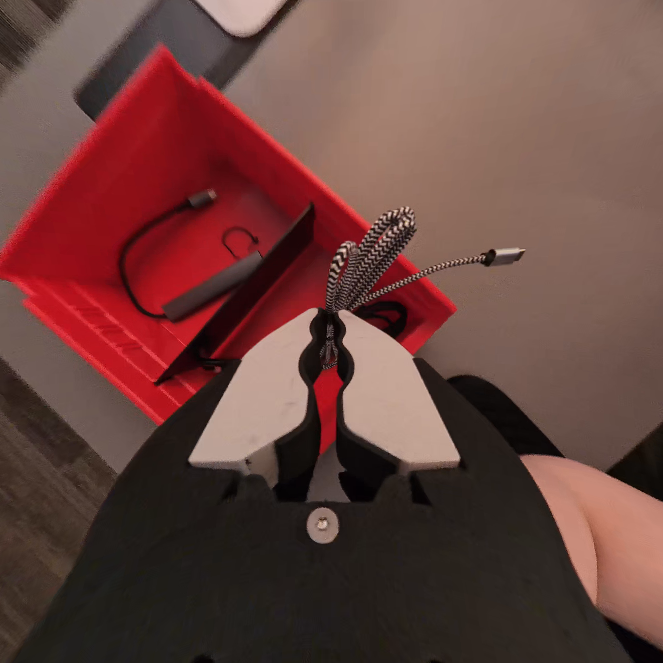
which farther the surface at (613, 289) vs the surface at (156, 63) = The surface at (613, 289).
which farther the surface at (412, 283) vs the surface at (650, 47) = The surface at (650, 47).
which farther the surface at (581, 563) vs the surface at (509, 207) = The surface at (509, 207).
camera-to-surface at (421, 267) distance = 29.9cm.
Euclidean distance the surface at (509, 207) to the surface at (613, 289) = 13.8cm.
